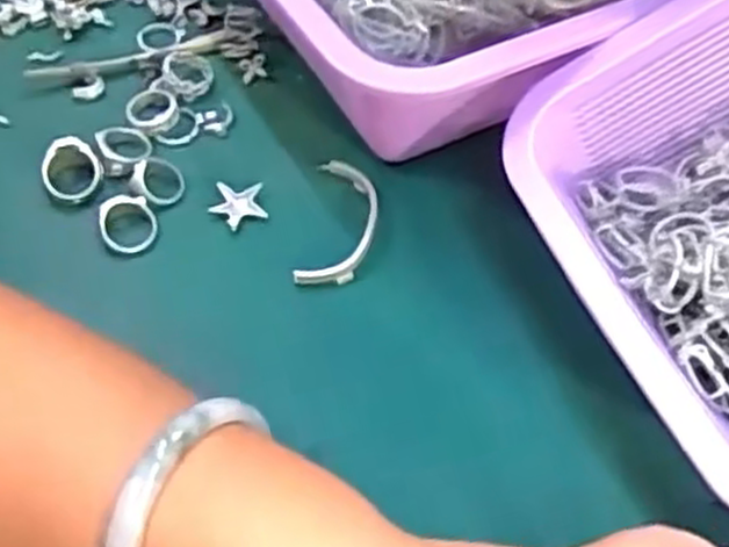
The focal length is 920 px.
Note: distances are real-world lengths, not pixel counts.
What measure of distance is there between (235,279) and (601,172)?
6.25 inches

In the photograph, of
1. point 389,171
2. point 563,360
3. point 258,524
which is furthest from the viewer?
point 389,171

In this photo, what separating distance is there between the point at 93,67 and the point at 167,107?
46mm

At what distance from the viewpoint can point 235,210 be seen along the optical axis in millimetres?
384

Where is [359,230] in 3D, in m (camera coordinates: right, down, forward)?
(-0.002, -0.018, 0.381)

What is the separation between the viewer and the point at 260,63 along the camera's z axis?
43.7cm

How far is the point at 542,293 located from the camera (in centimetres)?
38.1

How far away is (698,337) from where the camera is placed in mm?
317

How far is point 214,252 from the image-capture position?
1.240 feet

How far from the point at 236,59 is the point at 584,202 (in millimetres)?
183

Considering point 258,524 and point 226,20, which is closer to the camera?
point 258,524

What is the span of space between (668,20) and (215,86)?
0.202 m

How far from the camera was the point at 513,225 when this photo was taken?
0.396 metres

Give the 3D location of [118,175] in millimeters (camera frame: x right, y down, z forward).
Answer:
(-105, -42, 387)

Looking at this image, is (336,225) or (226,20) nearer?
(336,225)

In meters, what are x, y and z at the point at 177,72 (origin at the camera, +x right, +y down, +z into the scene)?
(-0.088, -0.094, 0.421)

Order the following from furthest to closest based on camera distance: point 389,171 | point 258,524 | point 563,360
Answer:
1. point 389,171
2. point 563,360
3. point 258,524

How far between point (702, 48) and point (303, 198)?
0.173 meters

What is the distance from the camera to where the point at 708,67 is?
37.1 cm

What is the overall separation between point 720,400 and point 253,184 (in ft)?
0.665

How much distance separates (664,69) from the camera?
1.194 ft

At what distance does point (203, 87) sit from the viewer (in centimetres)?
42.3
